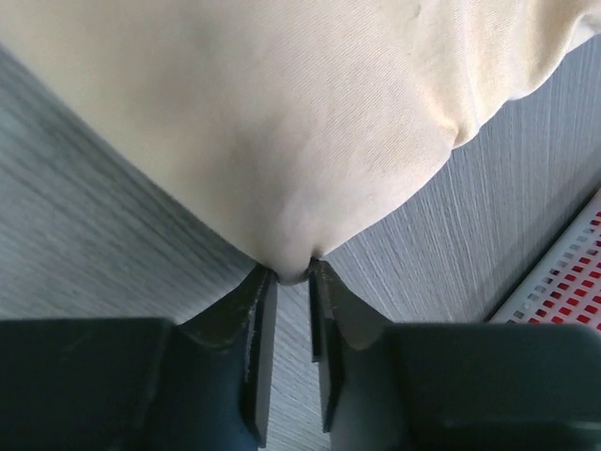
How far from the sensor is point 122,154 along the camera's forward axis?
0.100 meters

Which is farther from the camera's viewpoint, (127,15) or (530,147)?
(530,147)

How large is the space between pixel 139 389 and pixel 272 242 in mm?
95

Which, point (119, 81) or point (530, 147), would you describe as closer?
point (119, 81)

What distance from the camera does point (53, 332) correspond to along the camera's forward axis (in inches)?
1.34

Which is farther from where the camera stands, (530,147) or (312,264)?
(530,147)

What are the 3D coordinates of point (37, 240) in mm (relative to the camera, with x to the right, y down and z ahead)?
(-74, 4, 101)

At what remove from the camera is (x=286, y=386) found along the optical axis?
0.203m

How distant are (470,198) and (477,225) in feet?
0.102

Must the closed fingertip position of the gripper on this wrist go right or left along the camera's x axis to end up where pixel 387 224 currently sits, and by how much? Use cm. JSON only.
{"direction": "right", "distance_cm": 4.7}

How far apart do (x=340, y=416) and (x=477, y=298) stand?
0.935ft

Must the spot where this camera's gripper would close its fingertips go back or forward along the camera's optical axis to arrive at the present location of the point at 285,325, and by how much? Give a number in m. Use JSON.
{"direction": "forward", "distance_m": 0.030}

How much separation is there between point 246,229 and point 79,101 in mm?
59

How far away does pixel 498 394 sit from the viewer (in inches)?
1.21

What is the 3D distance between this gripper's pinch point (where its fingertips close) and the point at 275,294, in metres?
0.019

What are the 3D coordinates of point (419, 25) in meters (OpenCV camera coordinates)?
(0.041, -0.069, 0.127)

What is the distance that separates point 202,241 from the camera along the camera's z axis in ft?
0.433

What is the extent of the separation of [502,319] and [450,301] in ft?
0.296

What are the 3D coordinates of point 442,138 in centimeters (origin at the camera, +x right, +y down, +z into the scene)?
(5.8, -3.6, 15.1)

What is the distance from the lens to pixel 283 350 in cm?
18.6

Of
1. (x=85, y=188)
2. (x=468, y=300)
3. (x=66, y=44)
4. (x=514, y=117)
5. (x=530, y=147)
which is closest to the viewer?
(x=66, y=44)

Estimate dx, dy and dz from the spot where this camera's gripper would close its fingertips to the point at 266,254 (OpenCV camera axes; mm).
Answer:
(-10, -8, -21)

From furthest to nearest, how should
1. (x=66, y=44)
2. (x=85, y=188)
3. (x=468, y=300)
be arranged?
(x=468, y=300)
(x=85, y=188)
(x=66, y=44)

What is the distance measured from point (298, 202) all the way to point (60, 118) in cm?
7.2

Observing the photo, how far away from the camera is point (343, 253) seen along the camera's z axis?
0.592ft

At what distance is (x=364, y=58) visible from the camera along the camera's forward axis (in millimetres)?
121

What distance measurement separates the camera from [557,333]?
0.113ft
